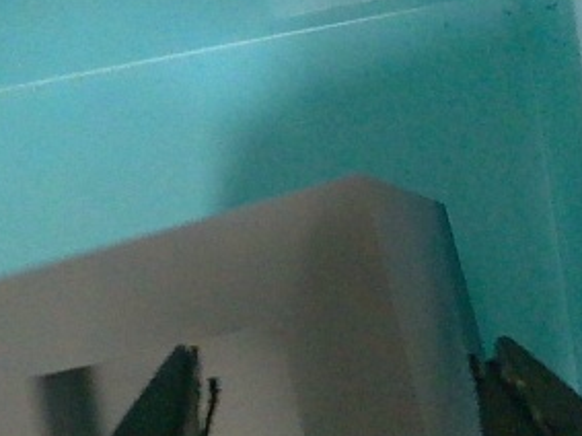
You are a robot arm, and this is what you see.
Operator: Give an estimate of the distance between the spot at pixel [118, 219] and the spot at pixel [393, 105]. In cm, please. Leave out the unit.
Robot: 10.4
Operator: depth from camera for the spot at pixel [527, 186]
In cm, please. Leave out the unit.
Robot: 25.0
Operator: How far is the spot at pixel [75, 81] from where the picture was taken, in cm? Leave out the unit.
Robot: 30.4
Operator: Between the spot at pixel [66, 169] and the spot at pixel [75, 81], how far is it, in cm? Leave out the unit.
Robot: 3.5
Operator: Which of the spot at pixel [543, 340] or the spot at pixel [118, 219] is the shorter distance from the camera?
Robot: spot at pixel [543, 340]
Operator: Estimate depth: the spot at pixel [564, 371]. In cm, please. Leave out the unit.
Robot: 23.9
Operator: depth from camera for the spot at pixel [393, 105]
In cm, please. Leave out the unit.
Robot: 26.6
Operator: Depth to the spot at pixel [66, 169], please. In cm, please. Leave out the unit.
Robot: 29.8
